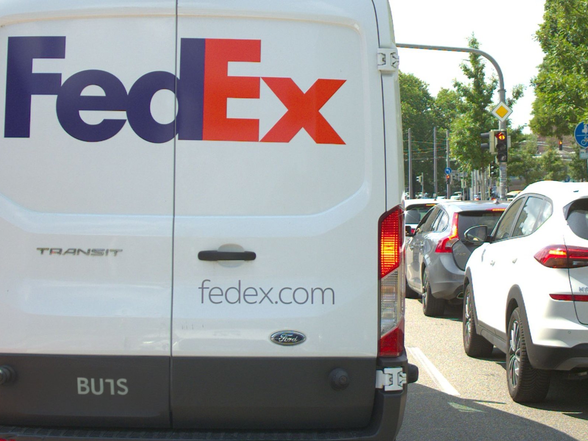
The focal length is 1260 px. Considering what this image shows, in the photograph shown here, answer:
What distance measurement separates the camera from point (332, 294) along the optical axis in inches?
204

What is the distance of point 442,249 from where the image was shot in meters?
15.3

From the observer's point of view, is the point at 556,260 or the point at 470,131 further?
the point at 470,131

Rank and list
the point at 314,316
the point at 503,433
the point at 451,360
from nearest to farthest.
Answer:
the point at 314,316
the point at 503,433
the point at 451,360

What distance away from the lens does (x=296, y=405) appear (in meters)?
5.09

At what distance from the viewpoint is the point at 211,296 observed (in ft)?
16.8

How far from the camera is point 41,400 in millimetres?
5147

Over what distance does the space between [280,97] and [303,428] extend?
135 cm

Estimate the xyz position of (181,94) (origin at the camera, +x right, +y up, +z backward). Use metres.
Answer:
(-0.46, 0.52, -5.21)

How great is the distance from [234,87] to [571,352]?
169 inches

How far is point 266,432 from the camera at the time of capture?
200 inches

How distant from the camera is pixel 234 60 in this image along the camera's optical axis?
521cm

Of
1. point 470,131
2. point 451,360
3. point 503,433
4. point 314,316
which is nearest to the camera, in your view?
point 314,316

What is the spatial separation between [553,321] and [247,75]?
4.21m

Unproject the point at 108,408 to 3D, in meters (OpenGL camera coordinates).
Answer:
(-0.75, -0.76, -5.10)

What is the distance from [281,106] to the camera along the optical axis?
17.0 ft

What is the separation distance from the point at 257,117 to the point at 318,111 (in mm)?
253

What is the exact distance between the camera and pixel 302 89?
207 inches

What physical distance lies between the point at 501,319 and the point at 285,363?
19.2 feet

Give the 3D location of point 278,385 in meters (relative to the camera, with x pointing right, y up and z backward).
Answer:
(-0.06, -0.67, -5.10)

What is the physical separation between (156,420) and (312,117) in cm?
140

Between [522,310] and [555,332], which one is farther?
[522,310]

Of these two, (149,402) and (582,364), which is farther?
(582,364)
